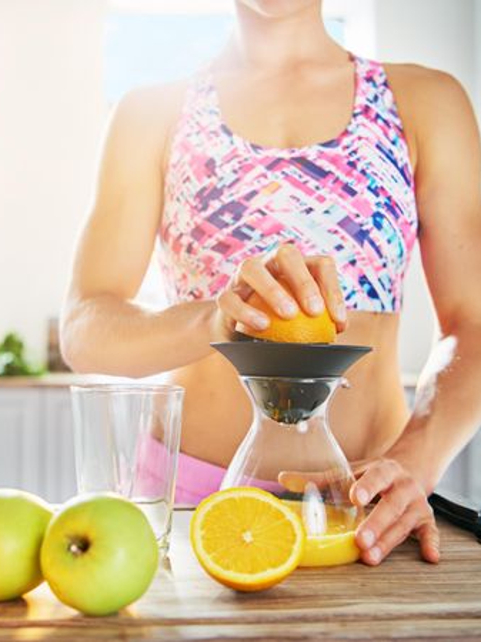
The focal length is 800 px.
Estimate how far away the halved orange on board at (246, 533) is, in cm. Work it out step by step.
Endpoints: (189, 539), (304, 539)
Real span ≈ 9.3 cm
Span in the image = 304 − 189 = 115 px
Distance from the camera = focal length × real span / span in the image = 800 × 9.3 / 115 = 64.7 cm
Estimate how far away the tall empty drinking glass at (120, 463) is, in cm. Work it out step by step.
Endpoints: (172, 385), (162, 556)
Real span ≈ 14.9 cm
Span in the image = √((172 − 162)² + (556 − 385)²) = 171 px
Distance from the camera = focal length × real span / span in the image = 800 × 14.9 / 171 = 69.7 cm
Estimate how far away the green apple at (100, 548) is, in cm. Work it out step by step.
Endpoints: (100, 494), (100, 617)
Real span ≈ 8.7 cm
Span in the image = 617 − 494 = 123 px
Distance from the camera = focal length × real span / span in the image = 800 × 8.7 / 123 = 56.6 cm
